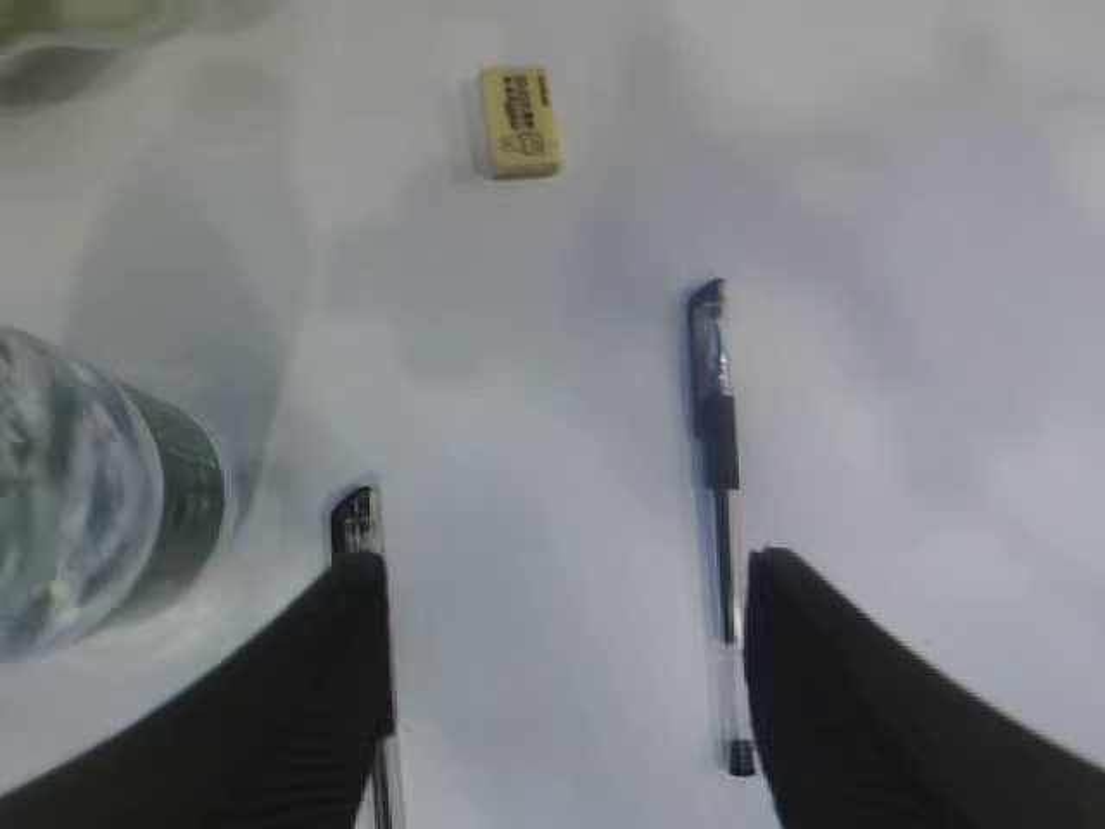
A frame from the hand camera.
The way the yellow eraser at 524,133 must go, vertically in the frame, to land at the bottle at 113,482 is down.
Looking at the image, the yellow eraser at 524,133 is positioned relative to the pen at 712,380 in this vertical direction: up.
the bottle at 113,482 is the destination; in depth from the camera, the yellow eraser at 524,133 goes closer
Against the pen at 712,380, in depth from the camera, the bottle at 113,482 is closer.
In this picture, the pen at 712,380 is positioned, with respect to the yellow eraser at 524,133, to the right.
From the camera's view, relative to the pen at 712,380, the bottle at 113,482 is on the left.
